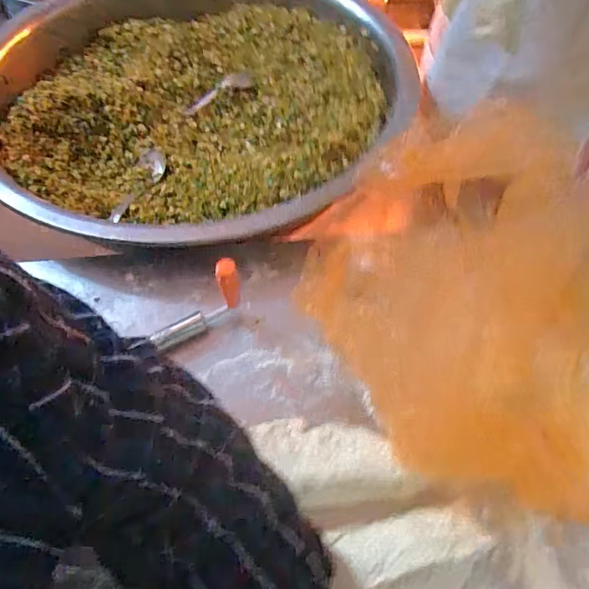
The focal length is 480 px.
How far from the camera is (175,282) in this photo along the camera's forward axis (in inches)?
24.23

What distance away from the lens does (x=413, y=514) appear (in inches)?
18.43

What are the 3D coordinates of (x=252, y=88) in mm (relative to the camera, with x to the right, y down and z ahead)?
(-78, -378, 847)

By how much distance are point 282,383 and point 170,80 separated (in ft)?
2.02

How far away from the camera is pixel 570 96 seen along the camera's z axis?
625mm

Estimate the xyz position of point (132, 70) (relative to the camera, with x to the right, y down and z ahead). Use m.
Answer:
(-0.305, -0.420, 0.849)

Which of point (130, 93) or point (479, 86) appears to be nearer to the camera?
point (479, 86)

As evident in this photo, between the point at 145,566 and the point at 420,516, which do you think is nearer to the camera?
the point at 145,566

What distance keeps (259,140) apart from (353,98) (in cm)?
17.8

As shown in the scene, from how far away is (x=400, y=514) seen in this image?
18.64 inches

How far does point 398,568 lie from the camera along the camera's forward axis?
41.9cm

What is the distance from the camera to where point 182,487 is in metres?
0.28

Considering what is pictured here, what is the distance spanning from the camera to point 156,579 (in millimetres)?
292

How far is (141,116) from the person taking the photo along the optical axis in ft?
2.66

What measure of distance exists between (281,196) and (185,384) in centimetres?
41.6

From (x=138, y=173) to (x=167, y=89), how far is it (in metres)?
0.19

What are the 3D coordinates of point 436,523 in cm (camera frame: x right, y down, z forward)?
(12.4, 20.0, 44.9)

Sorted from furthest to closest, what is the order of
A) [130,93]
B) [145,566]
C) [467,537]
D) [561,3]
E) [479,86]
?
1. [130,93]
2. [479,86]
3. [561,3]
4. [467,537]
5. [145,566]

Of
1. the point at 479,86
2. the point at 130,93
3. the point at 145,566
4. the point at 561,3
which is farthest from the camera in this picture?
the point at 130,93

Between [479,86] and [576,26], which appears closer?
[576,26]

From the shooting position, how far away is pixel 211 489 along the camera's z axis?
0.29 metres

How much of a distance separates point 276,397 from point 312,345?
0.237ft

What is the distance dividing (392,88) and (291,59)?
0.21m
